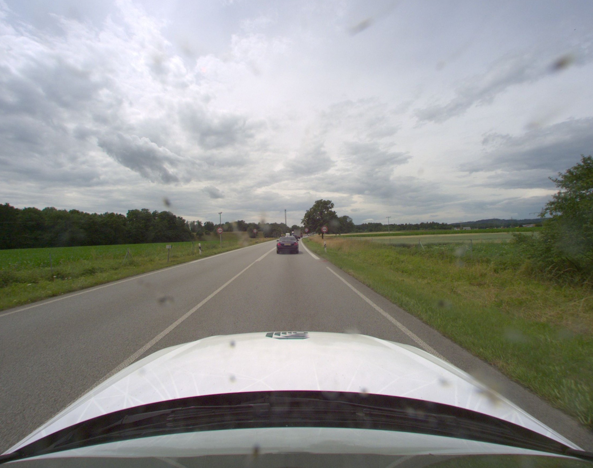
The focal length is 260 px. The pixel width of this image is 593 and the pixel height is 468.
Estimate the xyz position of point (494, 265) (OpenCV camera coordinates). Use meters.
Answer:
(8.54, 1.36, 11.74)

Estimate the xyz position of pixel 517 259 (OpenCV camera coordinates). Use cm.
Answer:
(913, 106, 1128)

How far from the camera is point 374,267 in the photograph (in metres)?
12.5

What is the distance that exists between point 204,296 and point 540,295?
8.49m

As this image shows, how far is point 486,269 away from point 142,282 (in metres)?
13.8

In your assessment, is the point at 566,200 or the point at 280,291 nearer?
the point at 280,291

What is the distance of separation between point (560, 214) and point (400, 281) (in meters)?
4.93

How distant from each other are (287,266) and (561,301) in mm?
9140

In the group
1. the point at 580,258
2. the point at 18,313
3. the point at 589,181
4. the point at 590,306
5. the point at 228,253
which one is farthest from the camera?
the point at 228,253

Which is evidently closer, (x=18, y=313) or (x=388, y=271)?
(x=18, y=313)

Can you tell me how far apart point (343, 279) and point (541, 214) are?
632cm

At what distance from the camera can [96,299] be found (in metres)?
6.15

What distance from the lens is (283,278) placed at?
8977 mm

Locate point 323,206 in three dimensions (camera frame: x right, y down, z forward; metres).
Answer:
(7.50, -7.65, 74.57)

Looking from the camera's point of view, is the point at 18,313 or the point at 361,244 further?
the point at 361,244

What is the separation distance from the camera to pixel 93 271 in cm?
1442

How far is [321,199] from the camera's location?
7562cm

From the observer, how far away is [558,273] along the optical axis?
9.02 m

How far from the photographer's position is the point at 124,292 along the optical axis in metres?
6.85

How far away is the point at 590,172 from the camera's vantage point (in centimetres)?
796

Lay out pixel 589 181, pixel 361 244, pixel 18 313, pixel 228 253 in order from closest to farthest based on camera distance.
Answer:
pixel 18 313
pixel 589 181
pixel 228 253
pixel 361 244

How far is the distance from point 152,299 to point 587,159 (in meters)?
12.5

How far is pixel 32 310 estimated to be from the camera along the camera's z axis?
5.29 m
